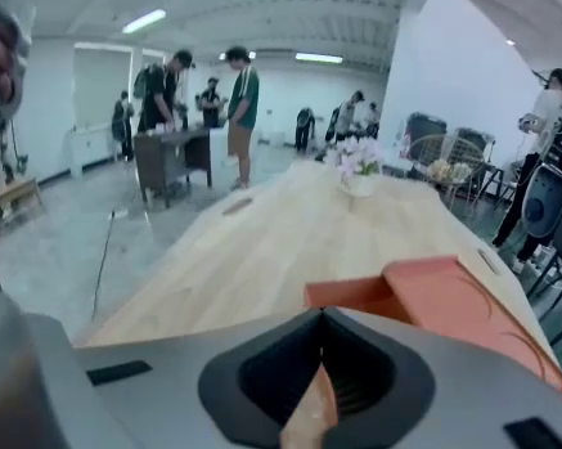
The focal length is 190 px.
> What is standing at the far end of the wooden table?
It is a vase of pale purple flowers.
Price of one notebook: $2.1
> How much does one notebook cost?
$2.1
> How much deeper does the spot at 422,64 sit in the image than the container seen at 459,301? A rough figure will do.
Approximately 1.65 m.
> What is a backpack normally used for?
Carrying belongings
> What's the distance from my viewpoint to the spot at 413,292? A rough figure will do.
Approximately 0.19 m.
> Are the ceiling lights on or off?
The ceiling lights are on.
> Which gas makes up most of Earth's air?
Nitrogen
